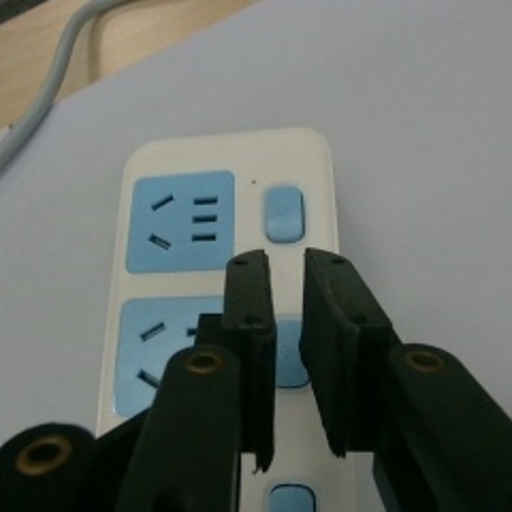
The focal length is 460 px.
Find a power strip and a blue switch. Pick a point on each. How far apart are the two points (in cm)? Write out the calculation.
Power strip: at (227, 195), depth ≈ 14.7 cm
Blue switch: at (282, 205), depth ≈ 14.2 cm
Difference in the image plane ≈ 1.8 cm
Depth difference = 14.7 − 14.2 = 0.5 cm
Distance = √(difference in the image plane² + depth difference²) = √(1.8² + 0.5²) = 1.9 cm
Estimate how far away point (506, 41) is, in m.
0.19
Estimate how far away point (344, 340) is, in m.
0.07
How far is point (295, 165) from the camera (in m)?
0.15
